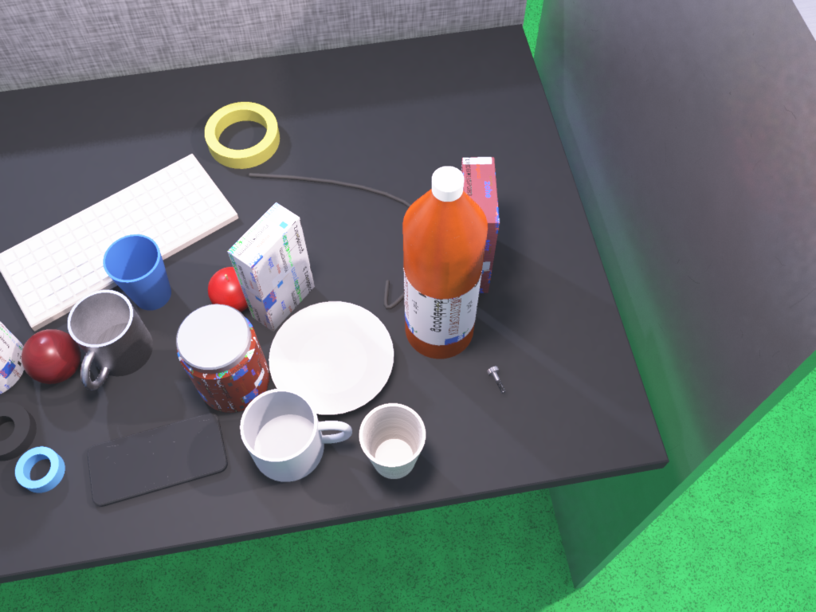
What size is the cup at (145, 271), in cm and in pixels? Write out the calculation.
Actual size ≈ 9.8 cm
Edge pixels: (114, 241), (170, 296)
Apparent size = √((170 - 114)² + (296 - 241)²) = 78 px
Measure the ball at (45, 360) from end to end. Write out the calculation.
Actual size ≈ 6.4 cm
Edge pixels: (30, 376), (70, 336)
Apparent size = √((70 - 30)² + (376 - 336)²) = 57 px
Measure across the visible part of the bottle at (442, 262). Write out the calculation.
Actual size ≈ 8.2 cm
Edge pixels: (404, 262), (482, 262)
Apparent size = 482 - 404 = 78 px
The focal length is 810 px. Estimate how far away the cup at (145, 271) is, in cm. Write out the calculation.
Depth = focal length · actual size / apparent size = 810 · 9.8 / 78 = 101.8 cm
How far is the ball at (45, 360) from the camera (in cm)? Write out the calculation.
Depth = focal length · actual size / apparent size = 810 · 6.4 / 57 = 90.9 cm
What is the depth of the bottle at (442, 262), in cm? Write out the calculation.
Depth = focal length · actual size / apparent size = 810 · 8.2 / 78 = 85.2 cm
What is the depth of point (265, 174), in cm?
115.4
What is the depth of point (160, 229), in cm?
109.6
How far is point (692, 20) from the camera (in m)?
0.80
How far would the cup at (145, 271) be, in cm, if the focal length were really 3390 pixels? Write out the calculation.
Depth = focal length · actual size / apparent size = 3390 · 9.8 / 78 = 425.9 cm
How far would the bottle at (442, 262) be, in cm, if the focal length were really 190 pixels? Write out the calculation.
Depth = focal length · actual size / apparent size = 190 · 8.2 / 78 = 20.0 cm
